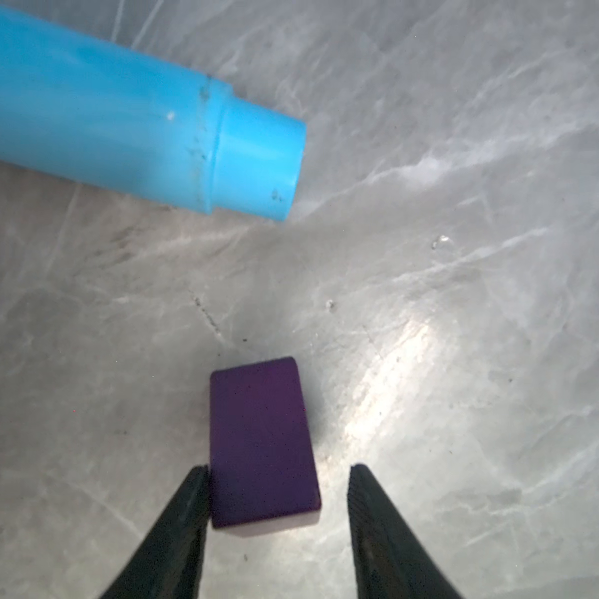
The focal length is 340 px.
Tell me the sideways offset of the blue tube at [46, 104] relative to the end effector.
Relative to the jaws, the side-to-side position of the blue tube at [46, 104] is 4.9 cm left.
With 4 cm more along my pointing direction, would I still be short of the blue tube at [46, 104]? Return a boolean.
False
